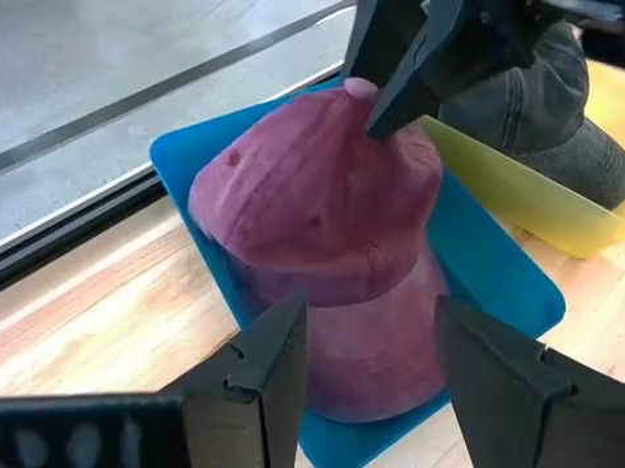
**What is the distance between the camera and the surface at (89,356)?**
About 300 millimeters

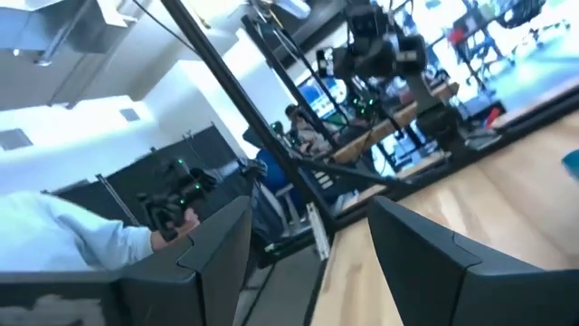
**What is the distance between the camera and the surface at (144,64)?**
About 3948 millimeters

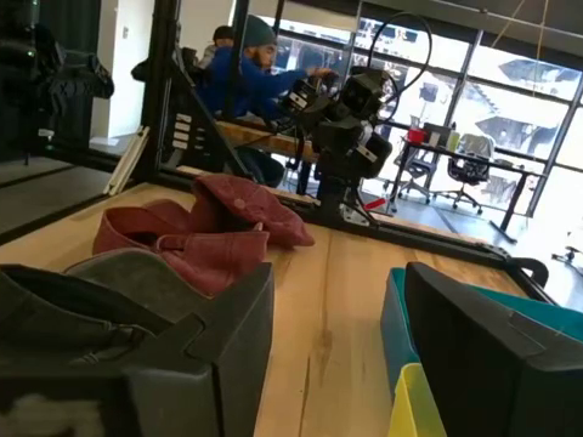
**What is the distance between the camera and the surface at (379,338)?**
About 446 millimeters

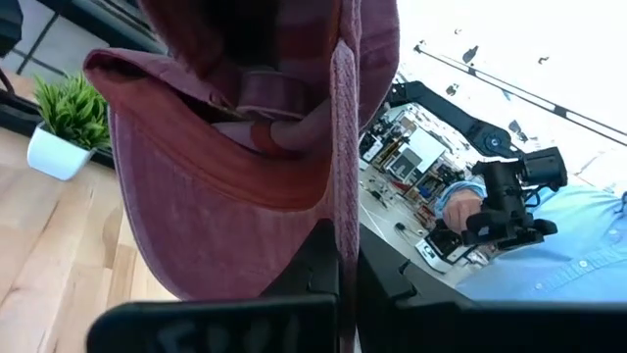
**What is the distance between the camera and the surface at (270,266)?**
About 151 millimeters

